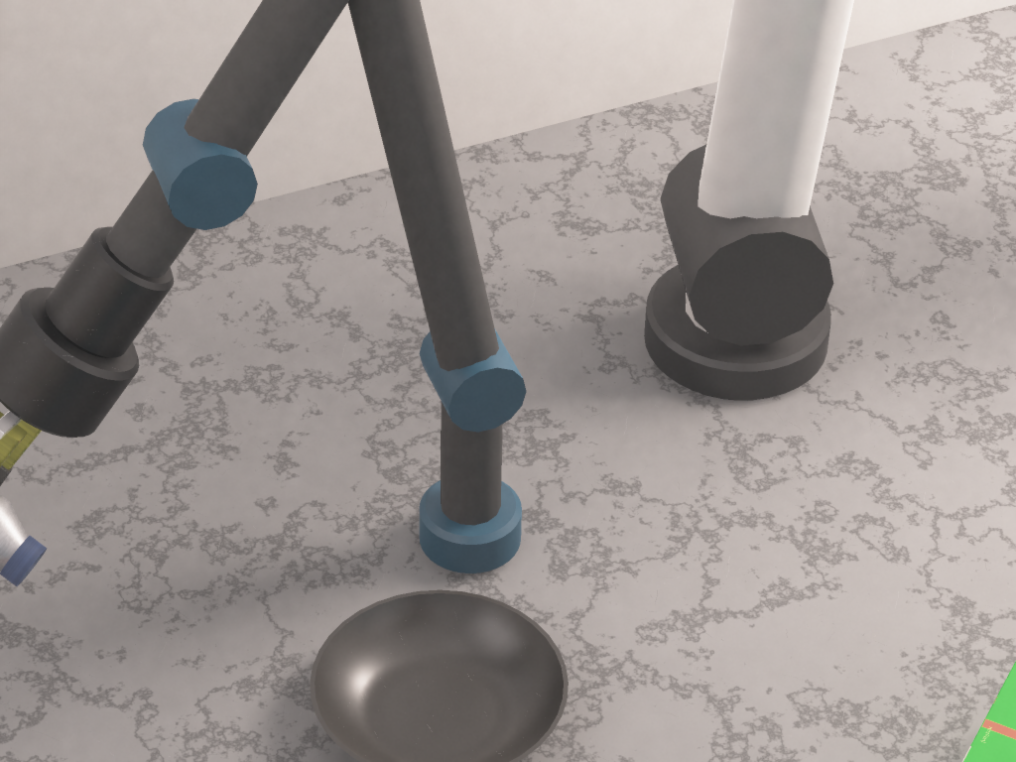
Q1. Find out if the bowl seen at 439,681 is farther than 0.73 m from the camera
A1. Yes

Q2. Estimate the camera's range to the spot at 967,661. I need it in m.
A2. That's 1.82 m.

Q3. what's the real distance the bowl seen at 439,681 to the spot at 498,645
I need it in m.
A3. 0.05 m or so.

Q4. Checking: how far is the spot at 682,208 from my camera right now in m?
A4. 1.98 m or so.

